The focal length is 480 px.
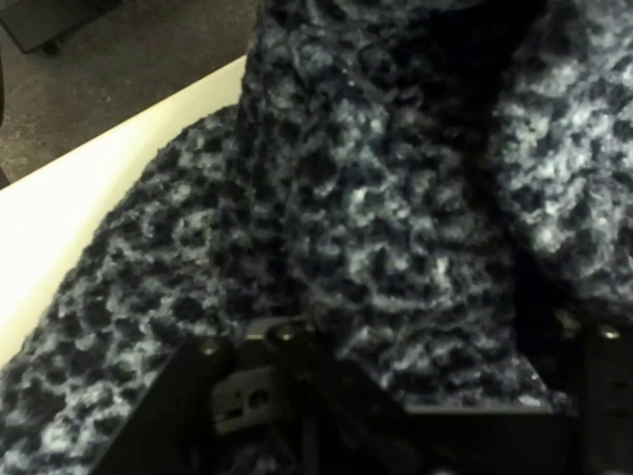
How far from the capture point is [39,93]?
2.841ft

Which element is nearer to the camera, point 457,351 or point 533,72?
point 533,72

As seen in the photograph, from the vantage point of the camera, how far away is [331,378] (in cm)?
9.6

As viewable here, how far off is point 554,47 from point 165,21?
3.123ft

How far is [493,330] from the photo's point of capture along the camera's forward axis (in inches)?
4.53

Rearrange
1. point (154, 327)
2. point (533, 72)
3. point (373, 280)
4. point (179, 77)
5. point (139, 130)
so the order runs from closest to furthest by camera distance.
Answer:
point (533, 72) < point (373, 280) < point (154, 327) < point (139, 130) < point (179, 77)

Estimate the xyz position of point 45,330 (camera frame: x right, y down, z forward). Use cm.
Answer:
(-9.0, 3.1, 16.1)

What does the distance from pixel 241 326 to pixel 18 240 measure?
10.5 centimetres

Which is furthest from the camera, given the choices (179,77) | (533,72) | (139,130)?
(179,77)

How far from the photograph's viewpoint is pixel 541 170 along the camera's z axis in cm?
9.2

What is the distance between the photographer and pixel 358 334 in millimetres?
107

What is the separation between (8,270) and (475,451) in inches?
7.20

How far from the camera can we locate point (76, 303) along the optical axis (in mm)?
161

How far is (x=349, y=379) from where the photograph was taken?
0.10m

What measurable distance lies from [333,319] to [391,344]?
1.4 centimetres

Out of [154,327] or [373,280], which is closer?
[373,280]

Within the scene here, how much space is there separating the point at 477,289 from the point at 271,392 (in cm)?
5.4

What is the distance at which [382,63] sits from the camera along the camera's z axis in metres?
0.11

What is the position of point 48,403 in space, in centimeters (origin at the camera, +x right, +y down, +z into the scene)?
(-8.3, 5.1, 15.1)

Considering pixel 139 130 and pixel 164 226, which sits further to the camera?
pixel 139 130

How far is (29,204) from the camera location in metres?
0.19

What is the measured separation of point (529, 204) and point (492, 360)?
0.138 feet

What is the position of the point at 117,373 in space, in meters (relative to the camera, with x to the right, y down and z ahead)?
(-0.062, 0.042, 0.151)
